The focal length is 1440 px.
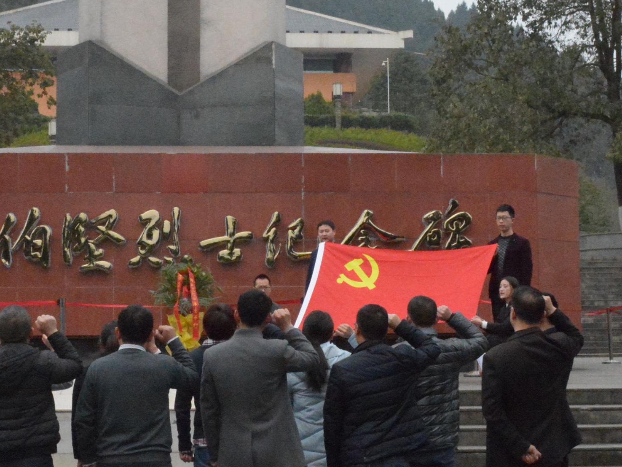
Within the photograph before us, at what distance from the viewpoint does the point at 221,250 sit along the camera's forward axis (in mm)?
14868

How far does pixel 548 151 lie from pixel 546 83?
1.57 m

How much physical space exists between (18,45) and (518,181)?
21.4 m

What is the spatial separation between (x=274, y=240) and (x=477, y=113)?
17920 millimetres

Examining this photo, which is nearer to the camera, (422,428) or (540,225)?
(422,428)

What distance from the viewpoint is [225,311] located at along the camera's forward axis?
23.5ft

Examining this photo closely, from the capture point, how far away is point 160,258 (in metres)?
14.8

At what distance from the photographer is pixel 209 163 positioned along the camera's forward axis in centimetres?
1497

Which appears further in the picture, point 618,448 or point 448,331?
point 448,331

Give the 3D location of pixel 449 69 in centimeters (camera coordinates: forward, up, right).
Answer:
(3366, 384, 326)

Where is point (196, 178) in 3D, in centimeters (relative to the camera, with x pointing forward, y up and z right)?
(1495, 58, -120)

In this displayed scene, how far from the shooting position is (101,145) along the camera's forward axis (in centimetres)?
1626

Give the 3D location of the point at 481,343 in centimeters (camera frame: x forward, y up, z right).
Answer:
(751, -57, 89)

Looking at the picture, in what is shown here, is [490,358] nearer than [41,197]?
Yes

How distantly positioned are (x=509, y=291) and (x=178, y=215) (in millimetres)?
6192

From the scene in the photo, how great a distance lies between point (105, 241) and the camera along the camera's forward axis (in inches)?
585

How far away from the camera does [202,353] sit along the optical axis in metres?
7.50

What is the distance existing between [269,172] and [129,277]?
5.96ft

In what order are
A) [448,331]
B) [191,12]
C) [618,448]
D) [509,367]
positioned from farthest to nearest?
[191,12], [448,331], [618,448], [509,367]

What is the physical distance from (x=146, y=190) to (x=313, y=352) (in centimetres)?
792

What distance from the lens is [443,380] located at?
7491mm

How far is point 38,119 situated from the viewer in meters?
48.8

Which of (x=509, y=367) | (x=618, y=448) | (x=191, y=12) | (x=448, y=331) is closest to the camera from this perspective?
(x=509, y=367)
